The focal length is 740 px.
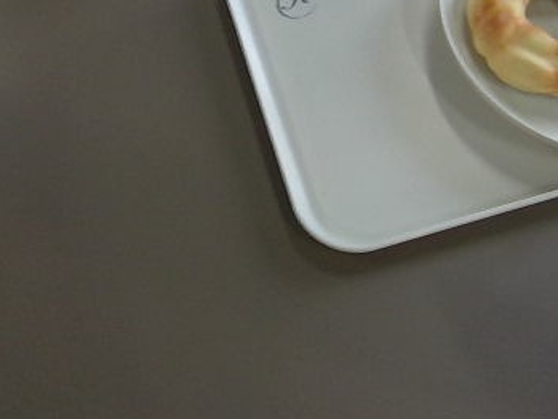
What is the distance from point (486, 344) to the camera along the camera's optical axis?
38.4cm

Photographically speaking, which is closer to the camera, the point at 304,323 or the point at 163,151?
the point at 304,323

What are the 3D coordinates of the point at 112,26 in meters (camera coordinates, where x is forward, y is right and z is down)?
(0.459, -0.102, -0.113)

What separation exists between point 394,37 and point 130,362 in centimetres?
23.9

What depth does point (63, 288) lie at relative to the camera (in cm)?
40.5

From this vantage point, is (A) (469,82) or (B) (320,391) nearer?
(B) (320,391)

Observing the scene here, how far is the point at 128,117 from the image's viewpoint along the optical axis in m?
0.437

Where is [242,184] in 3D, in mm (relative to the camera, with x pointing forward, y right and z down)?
(419, -20, -14)

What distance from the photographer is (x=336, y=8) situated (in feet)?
1.493

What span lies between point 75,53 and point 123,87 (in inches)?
1.53

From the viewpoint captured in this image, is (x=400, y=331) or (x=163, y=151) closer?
(x=400, y=331)

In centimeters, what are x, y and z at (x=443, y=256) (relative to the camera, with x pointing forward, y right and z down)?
(40.1, 8.9, 2.6)

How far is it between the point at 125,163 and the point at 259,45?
4.22 inches

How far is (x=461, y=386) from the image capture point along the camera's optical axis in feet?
1.240

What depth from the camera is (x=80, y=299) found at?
402 millimetres

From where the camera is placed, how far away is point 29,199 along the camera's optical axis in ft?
1.386

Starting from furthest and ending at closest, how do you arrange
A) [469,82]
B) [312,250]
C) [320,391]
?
[469,82] > [312,250] > [320,391]

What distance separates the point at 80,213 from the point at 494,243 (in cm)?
22.7

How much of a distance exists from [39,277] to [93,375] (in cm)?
6.1

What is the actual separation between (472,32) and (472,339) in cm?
17.3

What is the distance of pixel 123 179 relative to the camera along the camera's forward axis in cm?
42.4

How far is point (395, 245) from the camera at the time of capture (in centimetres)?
40.4

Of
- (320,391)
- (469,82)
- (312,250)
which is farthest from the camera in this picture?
(469,82)
